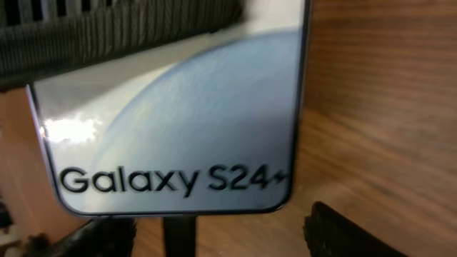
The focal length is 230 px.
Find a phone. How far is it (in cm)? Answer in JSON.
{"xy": [167, 122], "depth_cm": 6.5}
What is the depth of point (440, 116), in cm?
15.5
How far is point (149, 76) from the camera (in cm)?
6.2
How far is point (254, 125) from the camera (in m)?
0.066
